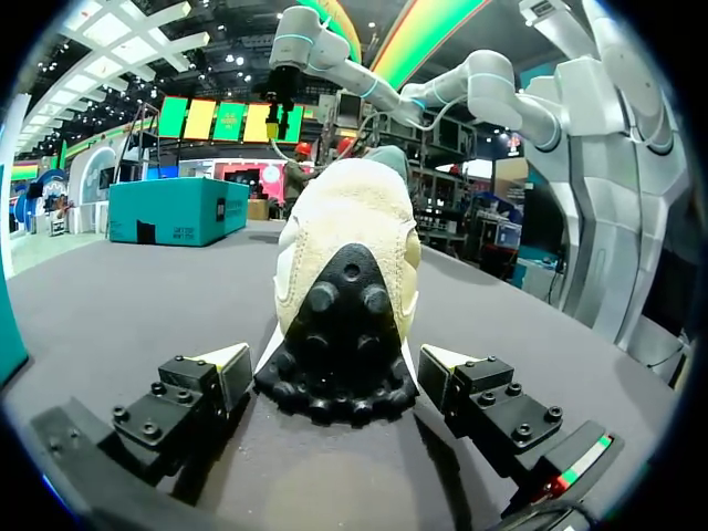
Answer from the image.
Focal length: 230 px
line length point 401,309 to point 367,170 (centimeters)	6.3
straight-line distance point 508,273 to point 227,316 (centimeters)	413.4
point 349,117 camera range (centimeters)	206.7
depth to point 364,271 (centimeters)	8.2
